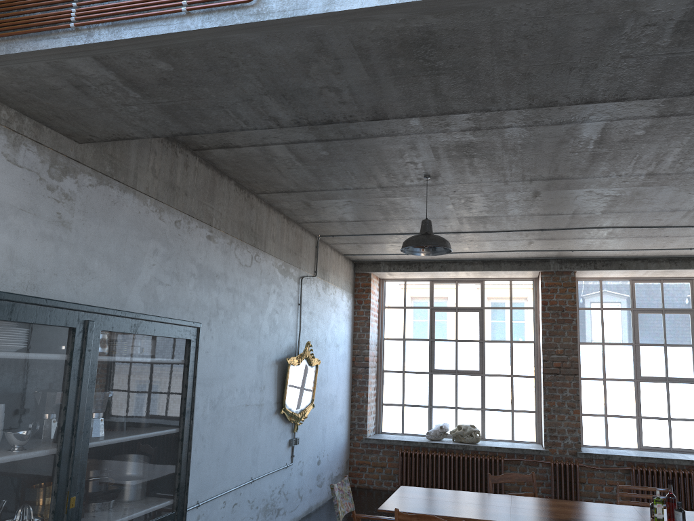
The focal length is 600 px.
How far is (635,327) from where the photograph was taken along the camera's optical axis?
10.2m

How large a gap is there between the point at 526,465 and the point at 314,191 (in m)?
5.99

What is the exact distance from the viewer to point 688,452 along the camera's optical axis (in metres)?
9.70

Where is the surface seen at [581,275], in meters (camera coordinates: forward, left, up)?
(10.28, -4.00, -0.25)

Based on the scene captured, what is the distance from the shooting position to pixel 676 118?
442cm

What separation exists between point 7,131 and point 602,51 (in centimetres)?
319

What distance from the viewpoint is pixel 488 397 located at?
1070 centimetres

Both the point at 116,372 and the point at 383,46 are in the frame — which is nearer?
the point at 383,46

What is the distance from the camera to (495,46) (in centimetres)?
264

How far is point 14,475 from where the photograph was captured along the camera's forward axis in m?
2.77

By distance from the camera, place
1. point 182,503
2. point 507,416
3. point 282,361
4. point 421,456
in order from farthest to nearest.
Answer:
point 507,416 → point 421,456 → point 282,361 → point 182,503

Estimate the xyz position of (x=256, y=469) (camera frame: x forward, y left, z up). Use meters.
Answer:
(6.69, 1.01, -2.32)

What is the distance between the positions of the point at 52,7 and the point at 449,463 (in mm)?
8872

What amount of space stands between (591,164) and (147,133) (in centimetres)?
384

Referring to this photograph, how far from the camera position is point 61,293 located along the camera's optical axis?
3845 millimetres

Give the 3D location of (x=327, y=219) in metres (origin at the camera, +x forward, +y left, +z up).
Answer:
(7.82, 0.25, 0.53)

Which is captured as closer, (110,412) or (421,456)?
(110,412)

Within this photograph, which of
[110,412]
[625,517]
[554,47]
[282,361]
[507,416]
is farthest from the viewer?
[507,416]

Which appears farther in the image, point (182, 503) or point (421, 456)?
point (421, 456)

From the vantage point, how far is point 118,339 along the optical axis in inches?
138

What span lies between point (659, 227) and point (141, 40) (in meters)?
6.93

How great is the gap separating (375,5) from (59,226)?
2564mm

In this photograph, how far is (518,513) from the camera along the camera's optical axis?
4.89 m
